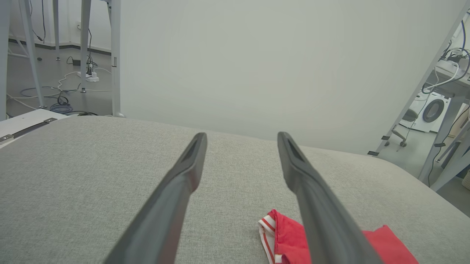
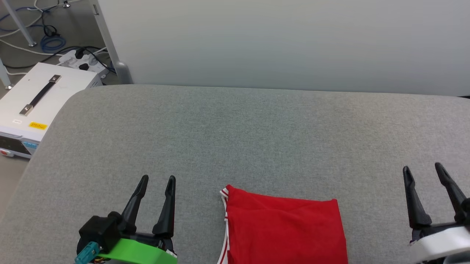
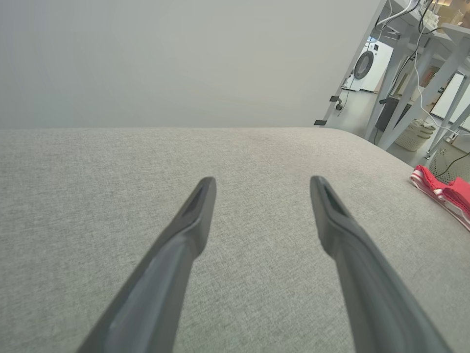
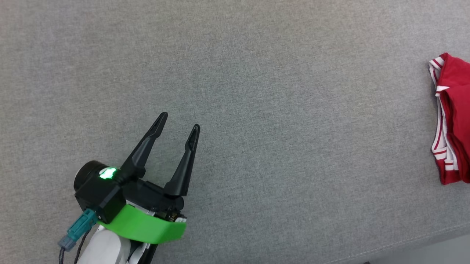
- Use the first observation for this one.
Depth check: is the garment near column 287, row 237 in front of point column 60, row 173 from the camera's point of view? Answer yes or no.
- Yes
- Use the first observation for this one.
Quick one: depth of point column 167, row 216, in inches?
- Somewhere near 2.4 inches.
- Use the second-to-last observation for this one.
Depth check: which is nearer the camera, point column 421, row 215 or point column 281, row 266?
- Point column 281, row 266 is the nearer one.
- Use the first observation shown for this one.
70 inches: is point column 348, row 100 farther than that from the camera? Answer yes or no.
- No
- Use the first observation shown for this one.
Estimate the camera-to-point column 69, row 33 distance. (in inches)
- It's about 95.9 inches away.
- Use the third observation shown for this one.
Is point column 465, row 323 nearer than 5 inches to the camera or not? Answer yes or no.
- No
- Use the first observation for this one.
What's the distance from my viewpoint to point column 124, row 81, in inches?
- About 26.0 inches.
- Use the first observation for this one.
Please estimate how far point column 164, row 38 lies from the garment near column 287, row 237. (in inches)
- My estimate is 25.8 inches.
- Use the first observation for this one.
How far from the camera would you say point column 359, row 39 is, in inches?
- Roughly 25.1 inches from the viewpoint.
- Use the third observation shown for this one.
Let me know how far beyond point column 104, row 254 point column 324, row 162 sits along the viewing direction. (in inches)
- Around 8.0 inches, I think.
